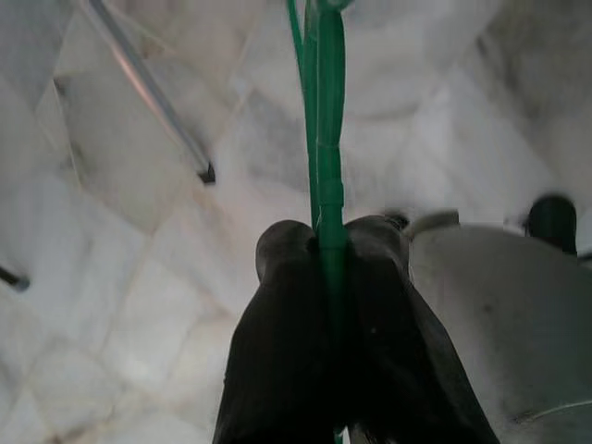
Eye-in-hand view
Question: In three-dimensional space, how far apart are the marble floor @ [111, 277] and point [125, 166]?
A) 21.2 cm B) 13.1 cm
Answer: A

Question: Distance from camera to the marble floor @ [111, 277]: does it exceed 120 cm?
A) No B) Yes
Answer: A

Question: Compute the depth of point [395, 143] in camera coordinates.
A) 16.9 cm B) 25.7 cm C) 39.2 cm D) 59.7 cm
Answer: D

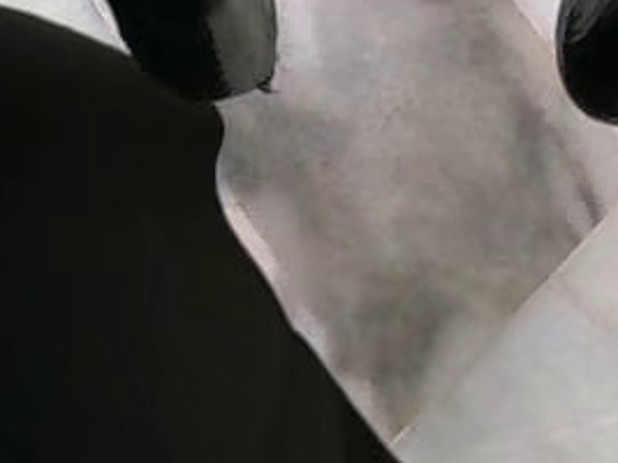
Question: In three-dimensional space, how far apart are point [584, 61] and point [336, 325]?
A) 134.5 cm B) 36.2 cm C) 56.1 cm D) 86.8 cm
Answer: C

Question: Distance from camera to point [445, 394]: does it exceed 35 cm?
A) Yes B) No
Answer: A

Question: Compute the depth of point [408, 147] in camera coordinates.
A) 113.5 cm B) 62.6 cm C) 34.5 cm D) 19.0 cm
Answer: B

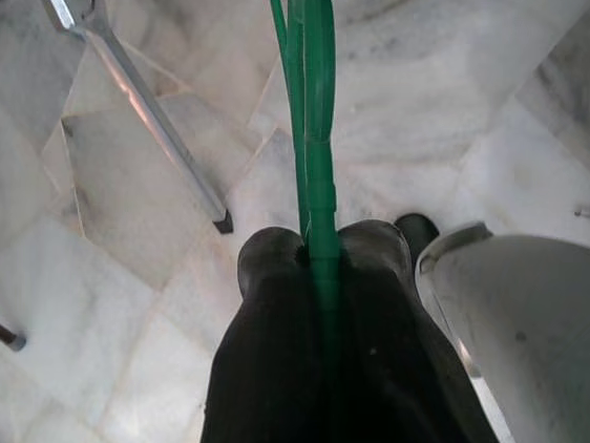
Question: In three-dimensional space, how far apart are point [106, 25] and point [58, 86]?
A) 5.7 cm B) 20.0 cm C) 10.6 cm D) 37.6 cm
Answer: D

Question: Distance from camera to point [446, 83]: does it exceed 30 cm?
A) Yes B) No
Answer: A

Question: Compute the depth of point [240, 33] in camera coordinates.
A) 62.5 cm B) 110.9 cm
Answer: A

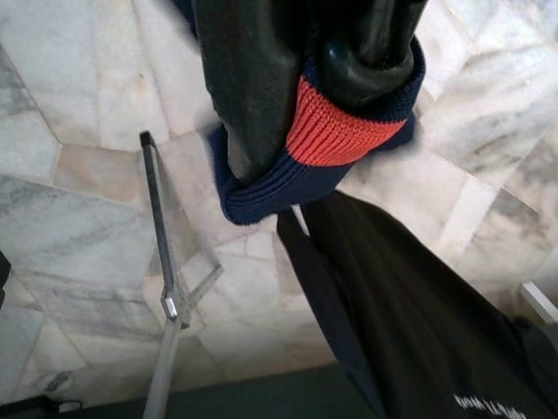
Question: In three-dimensional space, how far apart are point [266, 262] and point [282, 283]?
A) 10.4 cm B) 3.5 cm C) 17.8 cm D) 6.0 cm
Answer: A

Question: Distance from camera to point [194, 177]: does it exceed 200 cm?
A) Yes B) No
Answer: B

Question: Compute the depth of point [138, 33] in camera coordinates.
A) 69.2 cm B) 33.9 cm C) 48.5 cm
Answer: A

